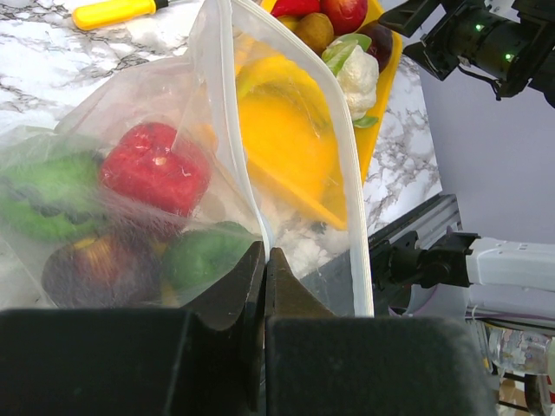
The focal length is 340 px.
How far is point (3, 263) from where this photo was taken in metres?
0.27

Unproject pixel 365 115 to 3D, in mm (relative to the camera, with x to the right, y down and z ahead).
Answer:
(129, -145, 510)

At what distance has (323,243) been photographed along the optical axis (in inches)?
20.39

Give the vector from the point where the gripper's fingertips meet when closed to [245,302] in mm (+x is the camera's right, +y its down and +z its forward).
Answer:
(-2, 4, -64)

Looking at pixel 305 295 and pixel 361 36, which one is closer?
pixel 305 295

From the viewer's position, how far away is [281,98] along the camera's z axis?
0.47m

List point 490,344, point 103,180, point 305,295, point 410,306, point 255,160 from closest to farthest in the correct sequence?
point 305,295 < point 103,180 < point 255,160 < point 410,306 < point 490,344

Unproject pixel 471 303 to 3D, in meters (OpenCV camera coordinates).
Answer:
(0.489, 0.234, 0.859)

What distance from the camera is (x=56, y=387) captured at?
0.03m

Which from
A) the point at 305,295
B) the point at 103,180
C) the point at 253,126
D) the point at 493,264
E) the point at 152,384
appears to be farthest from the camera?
the point at 493,264

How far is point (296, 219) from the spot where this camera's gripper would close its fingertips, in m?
0.34

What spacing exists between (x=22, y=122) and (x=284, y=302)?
313mm

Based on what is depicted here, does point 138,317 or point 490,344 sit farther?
point 490,344

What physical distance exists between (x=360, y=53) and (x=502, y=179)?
1.587ft

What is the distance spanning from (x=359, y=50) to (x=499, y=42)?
162mm

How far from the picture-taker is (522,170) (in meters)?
0.69

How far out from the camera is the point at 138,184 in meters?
0.23

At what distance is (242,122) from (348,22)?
9.21 inches

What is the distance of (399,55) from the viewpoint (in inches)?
22.57

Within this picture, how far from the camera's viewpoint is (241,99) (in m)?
0.41

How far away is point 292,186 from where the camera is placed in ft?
1.43

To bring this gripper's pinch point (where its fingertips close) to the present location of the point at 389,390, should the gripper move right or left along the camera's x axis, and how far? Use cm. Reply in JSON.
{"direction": "right", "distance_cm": 1.6}

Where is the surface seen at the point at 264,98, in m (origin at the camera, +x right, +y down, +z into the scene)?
(-0.020, -0.151, 0.450)

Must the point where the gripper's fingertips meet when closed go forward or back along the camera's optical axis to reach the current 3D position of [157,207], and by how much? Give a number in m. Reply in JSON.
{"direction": "forward", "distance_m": 0.086}

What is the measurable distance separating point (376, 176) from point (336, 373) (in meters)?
0.62

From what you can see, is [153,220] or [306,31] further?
[306,31]

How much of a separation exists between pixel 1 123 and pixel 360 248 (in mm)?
302
